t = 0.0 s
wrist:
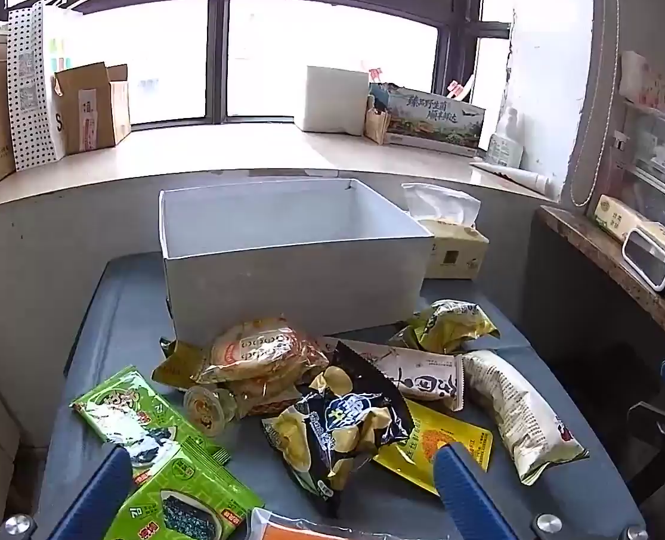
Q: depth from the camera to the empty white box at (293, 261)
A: 34.5 cm
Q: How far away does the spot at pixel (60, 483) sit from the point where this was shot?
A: 20.1 cm
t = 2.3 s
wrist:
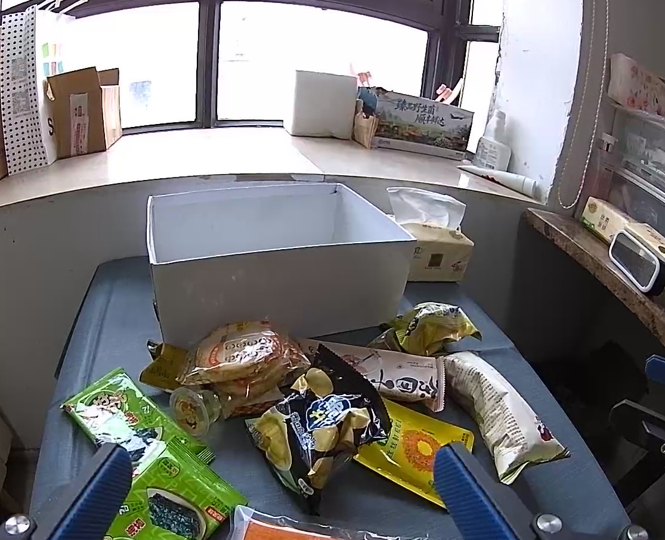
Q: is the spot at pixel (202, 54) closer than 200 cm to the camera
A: yes
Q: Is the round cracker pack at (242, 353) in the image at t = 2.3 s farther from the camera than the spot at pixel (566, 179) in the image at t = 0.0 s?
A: no
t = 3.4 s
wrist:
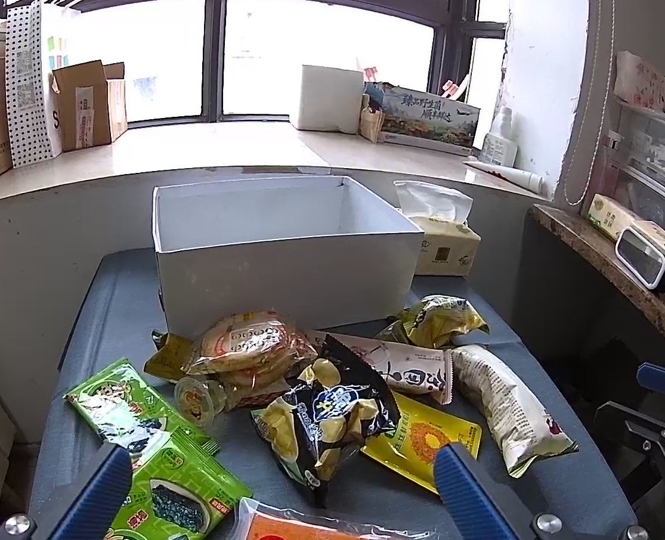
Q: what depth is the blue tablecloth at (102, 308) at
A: 39.8 cm
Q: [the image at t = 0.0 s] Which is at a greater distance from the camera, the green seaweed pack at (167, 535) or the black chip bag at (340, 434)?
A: the black chip bag
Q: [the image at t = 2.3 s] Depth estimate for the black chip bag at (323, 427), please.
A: 26.0 cm
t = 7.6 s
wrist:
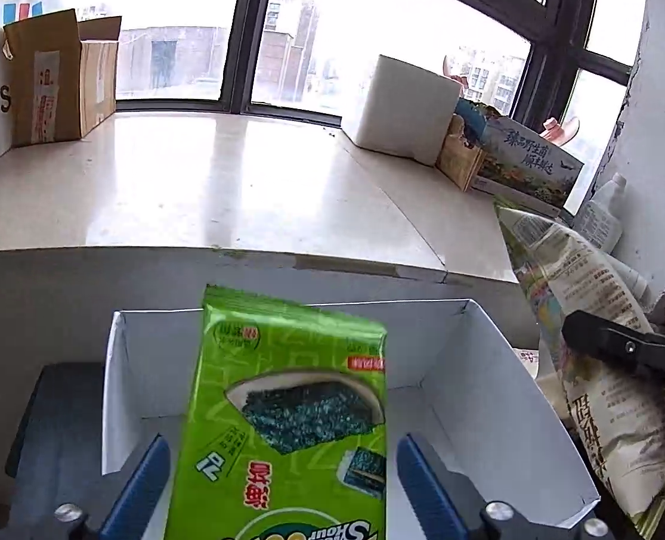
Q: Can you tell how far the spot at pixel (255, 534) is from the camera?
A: 7.8 cm
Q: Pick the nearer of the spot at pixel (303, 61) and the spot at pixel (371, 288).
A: the spot at pixel (371, 288)
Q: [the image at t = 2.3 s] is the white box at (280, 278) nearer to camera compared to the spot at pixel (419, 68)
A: yes
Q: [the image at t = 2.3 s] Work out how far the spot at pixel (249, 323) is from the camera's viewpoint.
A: 34.2 cm
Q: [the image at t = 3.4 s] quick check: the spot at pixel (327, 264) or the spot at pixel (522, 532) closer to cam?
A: the spot at pixel (522, 532)
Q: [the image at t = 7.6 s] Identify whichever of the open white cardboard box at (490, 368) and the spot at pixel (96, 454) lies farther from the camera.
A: the open white cardboard box at (490, 368)
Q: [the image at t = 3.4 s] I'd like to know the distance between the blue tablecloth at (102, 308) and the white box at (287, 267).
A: 25.3 cm
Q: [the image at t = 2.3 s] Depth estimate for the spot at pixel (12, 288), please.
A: 46.7 cm
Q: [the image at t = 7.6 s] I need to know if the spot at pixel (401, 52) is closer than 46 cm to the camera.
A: no
